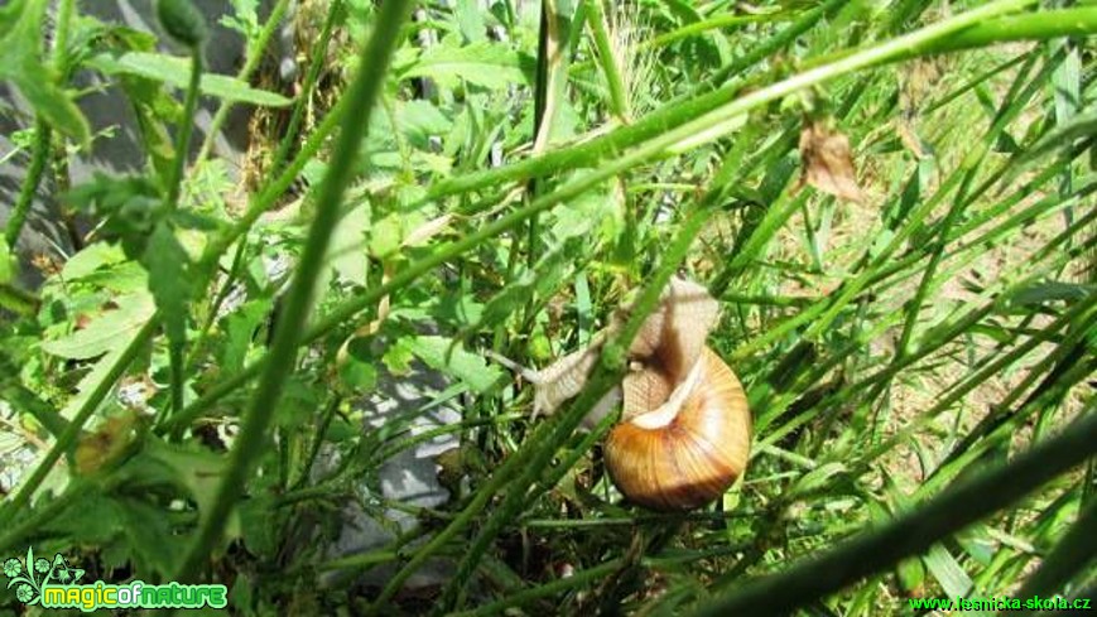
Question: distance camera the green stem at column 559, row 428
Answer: around 390 millimetres

